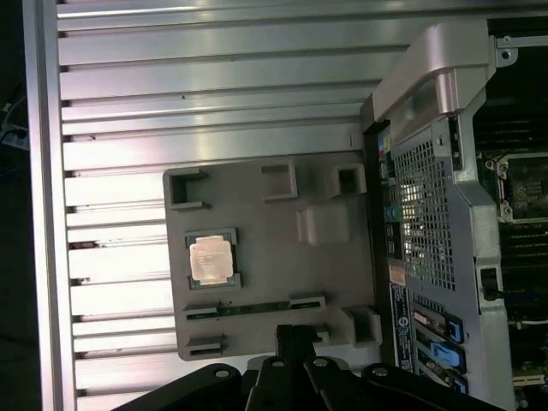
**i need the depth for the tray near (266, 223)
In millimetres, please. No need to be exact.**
The tray near (266, 223) has a depth from the camera of 369 mm.

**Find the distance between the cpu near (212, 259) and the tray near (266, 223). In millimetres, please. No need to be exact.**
distance from the cpu near (212, 259) to the tray near (266, 223) is roughly 69 mm

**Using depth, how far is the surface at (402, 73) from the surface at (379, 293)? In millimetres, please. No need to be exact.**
In the real scene, the surface at (402, 73) and the surface at (379, 293) are separated by 223 mm, point to point.

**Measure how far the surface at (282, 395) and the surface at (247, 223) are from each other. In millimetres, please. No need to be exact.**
In the real scene, the surface at (282, 395) and the surface at (247, 223) are separated by 281 mm, point to point.

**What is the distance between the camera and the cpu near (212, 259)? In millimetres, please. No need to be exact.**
The cpu near (212, 259) lies at roughly 352 mm from the camera.

